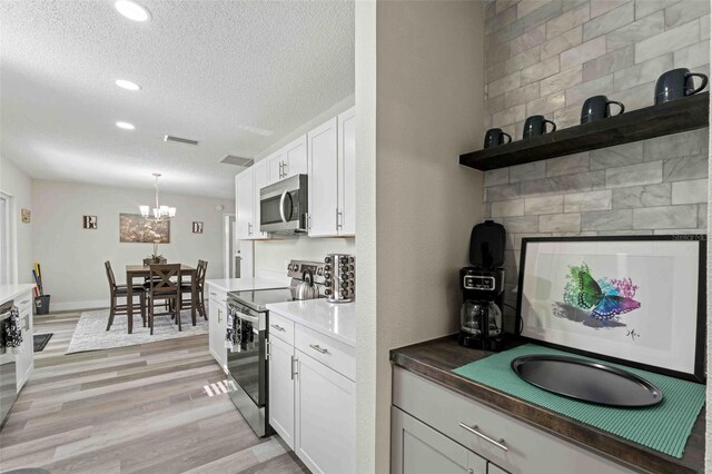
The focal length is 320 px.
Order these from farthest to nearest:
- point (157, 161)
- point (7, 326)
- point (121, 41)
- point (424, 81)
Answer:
point (157, 161) → point (7, 326) → point (121, 41) → point (424, 81)

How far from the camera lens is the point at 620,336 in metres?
1.10

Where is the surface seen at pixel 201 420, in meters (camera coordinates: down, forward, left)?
(1.37, 2.42, 1.16)

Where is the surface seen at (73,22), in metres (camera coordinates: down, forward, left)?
(-1.18, 1.78, 1.56)

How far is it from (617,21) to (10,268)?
24.5ft

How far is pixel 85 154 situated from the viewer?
4.34 m

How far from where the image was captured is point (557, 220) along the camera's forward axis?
1317 mm

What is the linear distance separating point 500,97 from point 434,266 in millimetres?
895

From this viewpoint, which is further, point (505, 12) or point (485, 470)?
point (505, 12)

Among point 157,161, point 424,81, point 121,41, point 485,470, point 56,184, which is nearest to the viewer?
point 485,470

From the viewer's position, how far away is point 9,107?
2.89 metres

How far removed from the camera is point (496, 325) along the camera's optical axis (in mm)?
1259

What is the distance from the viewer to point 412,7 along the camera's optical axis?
1.31 m

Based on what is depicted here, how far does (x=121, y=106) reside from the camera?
2848 mm

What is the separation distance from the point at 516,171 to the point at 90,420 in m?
3.34

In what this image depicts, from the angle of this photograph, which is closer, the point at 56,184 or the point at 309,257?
the point at 309,257

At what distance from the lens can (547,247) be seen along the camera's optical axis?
4.33ft

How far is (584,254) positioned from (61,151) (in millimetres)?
5750

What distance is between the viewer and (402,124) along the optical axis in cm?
127

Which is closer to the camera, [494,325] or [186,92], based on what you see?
[494,325]

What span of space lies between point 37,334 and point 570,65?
659cm

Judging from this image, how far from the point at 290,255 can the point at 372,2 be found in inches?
99.8

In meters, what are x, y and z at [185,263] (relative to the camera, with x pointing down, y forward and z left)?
(0.62, 7.62, 4.04)
